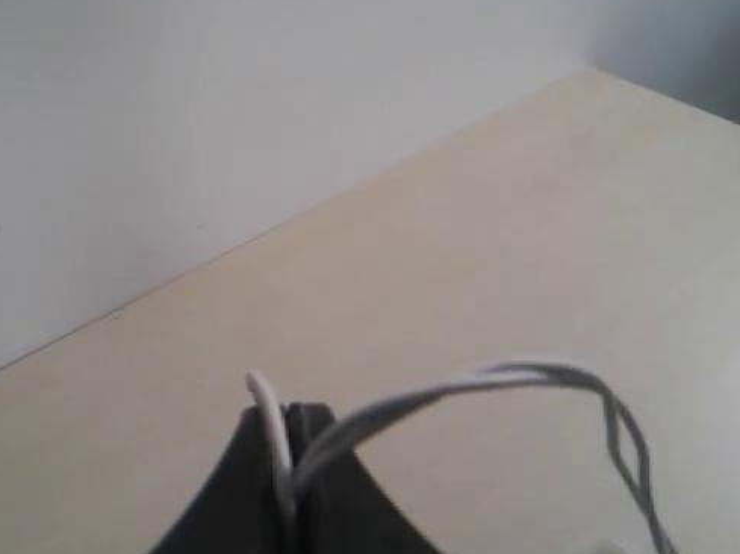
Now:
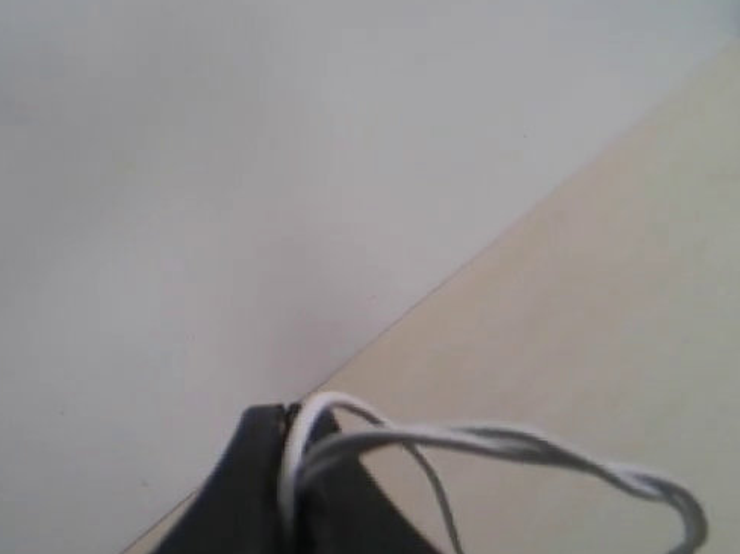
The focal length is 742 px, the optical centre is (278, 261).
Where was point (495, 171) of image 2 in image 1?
[348, 132]
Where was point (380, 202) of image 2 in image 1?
[231, 132]
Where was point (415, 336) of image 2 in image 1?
[236, 272]
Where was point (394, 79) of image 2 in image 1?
[270, 12]
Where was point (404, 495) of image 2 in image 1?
[186, 418]
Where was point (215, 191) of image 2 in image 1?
[58, 75]
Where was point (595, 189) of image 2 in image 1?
[433, 172]
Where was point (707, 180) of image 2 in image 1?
[528, 187]
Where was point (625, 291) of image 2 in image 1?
[433, 270]
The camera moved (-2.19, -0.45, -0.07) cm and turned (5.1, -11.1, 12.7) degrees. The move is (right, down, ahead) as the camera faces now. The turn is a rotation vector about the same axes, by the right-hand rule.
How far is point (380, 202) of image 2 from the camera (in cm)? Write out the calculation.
In image 1: (231, 132)
Lens distortion: small
With the camera's turn undone = (231, 132) rotated by (-5.1, 11.1, -12.7) degrees = (354, 196)
Shift in x = 354 - 380 = -26 px
Pixels from centre = 354 - 278 = 76 px
Depth = (focal length * move right - pixels from centre * move ahead) / shift = (742 * (-2.19) - 76 * (-0.07)) / (-26) = (-1624.98 - (-5.32)) / (-26) = -1619.66 / (-26) = 62.3 cm
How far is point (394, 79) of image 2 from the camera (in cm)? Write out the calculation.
In image 1: (270, 12)
Lens distortion: small
With the camera's turn undone = (270, 12) rotated by (-5.1, 11.1, -12.7) degrees = (366, 73)
Shift in x = 366 - 394 = -28 px
Pixels from centre = 366 - 278 = 88 px
Depth = (focal length * move right - pixels from centre * move ahead) / shift = (742 * (-2.19) - 88 * (-0.07)) / (-28) = (-1624.98 - (-6.16)) / (-28) = -1618.82 / (-28) = 57.8 cm
